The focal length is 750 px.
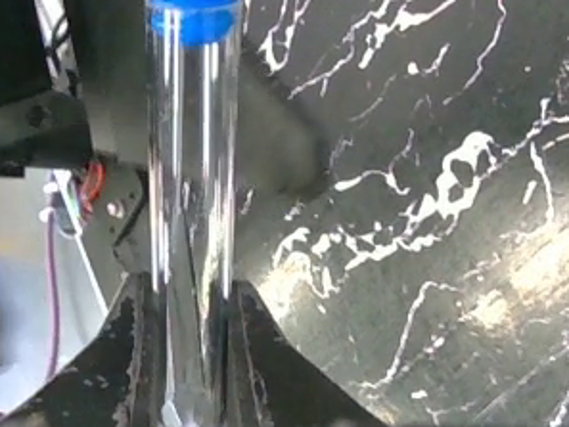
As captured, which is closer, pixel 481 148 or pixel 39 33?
pixel 39 33

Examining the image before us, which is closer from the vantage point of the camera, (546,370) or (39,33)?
(39,33)

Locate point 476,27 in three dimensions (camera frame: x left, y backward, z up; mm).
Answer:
(-90, -364, 88)

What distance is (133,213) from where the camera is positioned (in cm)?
57.4

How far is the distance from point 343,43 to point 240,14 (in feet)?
1.11

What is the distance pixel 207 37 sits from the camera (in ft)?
0.31

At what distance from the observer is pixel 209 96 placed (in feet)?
0.32

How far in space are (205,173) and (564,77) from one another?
0.877 ft

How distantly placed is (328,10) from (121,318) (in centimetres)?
35.2

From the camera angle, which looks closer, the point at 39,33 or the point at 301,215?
the point at 39,33

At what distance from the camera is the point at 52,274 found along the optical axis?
0.66 metres

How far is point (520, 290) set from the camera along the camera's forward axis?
0.34m

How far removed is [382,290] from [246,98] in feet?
0.91

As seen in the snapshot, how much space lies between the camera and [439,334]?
0.38 meters

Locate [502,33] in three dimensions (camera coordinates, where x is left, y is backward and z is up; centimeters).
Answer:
(-9.9, -35.3, 8.3)

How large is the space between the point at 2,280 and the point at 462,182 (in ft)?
1.90

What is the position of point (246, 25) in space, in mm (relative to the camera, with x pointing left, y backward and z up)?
(26, -490, 123)

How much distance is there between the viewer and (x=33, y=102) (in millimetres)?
187

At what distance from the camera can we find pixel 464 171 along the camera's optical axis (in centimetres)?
36.6

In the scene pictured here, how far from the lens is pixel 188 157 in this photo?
0.10m

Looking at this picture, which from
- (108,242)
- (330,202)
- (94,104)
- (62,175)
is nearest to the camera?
(94,104)

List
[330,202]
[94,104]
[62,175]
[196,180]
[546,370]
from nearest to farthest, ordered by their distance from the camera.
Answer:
[196,180]
[94,104]
[546,370]
[330,202]
[62,175]

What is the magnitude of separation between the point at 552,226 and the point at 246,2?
0.26m
